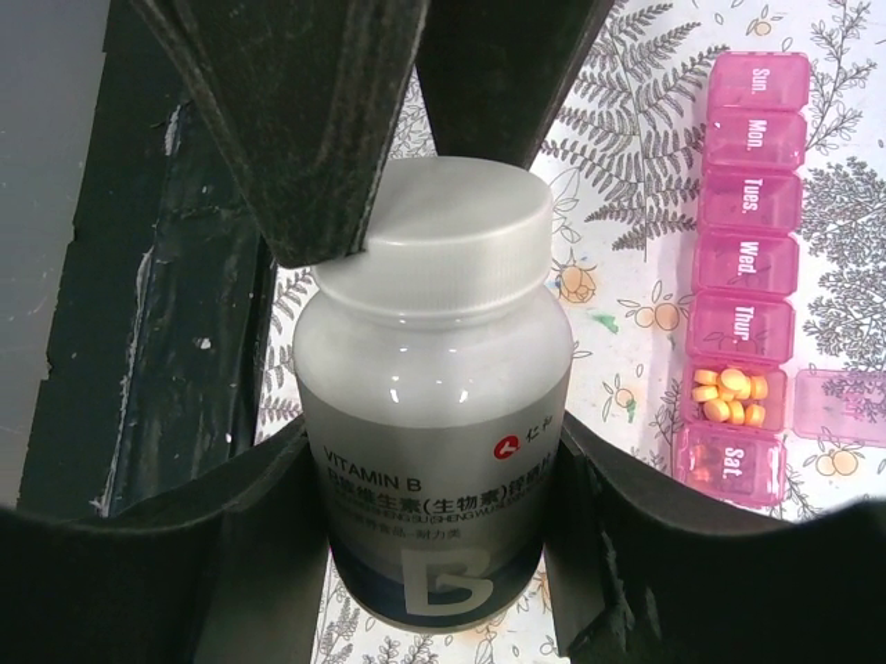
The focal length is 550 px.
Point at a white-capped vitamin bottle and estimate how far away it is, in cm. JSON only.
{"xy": [435, 338], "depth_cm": 7.9}
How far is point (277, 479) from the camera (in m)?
0.090
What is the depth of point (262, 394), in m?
0.276
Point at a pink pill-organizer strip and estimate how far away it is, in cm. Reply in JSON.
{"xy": [745, 262], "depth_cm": 22.7}
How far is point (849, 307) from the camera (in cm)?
23.9
